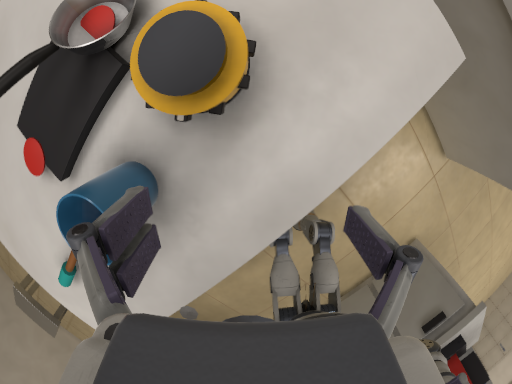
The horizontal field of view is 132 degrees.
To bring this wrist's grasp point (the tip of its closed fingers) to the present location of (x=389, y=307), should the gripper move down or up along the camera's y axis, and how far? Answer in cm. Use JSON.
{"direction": "down", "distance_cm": 2.2}

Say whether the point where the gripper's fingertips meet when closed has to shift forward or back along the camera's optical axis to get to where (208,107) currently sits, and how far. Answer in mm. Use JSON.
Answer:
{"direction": "forward", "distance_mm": 59}

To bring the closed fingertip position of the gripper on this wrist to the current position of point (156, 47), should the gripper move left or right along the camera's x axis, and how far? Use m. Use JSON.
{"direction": "left", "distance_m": 0.082}

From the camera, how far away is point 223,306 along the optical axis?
1584 mm

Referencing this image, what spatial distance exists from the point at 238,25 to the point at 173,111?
3.97 inches

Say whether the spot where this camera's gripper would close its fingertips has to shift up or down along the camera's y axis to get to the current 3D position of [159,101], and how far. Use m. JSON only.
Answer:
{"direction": "up", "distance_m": 0.103}

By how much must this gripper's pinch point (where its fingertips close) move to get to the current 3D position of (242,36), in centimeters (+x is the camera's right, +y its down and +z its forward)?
(-0.8, -15.6, 3.3)

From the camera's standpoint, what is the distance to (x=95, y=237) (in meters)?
0.08

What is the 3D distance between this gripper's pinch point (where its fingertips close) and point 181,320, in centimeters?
11.1

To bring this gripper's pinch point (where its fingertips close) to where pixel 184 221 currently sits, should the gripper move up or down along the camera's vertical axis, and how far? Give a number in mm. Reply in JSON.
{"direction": "down", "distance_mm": 28}

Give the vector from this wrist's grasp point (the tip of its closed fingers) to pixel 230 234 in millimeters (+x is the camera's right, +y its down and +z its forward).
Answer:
(-36, 49, 205)

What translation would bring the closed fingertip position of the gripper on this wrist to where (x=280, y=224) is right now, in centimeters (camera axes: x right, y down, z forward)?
(4.1, 3.2, 20.0)

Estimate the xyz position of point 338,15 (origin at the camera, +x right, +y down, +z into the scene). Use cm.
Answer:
(10.8, -23.2, 21.3)

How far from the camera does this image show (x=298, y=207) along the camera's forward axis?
0.32 meters

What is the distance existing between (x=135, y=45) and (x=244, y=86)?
0.12m

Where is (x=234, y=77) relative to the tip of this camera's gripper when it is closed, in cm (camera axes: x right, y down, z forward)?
(-1.6, -11.9, 4.9)

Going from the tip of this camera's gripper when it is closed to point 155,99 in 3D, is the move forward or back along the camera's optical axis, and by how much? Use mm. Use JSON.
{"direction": "forward", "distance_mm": 53}

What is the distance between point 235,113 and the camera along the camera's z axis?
0.27 m

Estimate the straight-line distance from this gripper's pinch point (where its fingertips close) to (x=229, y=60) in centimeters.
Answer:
14.2

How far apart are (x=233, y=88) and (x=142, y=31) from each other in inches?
4.43
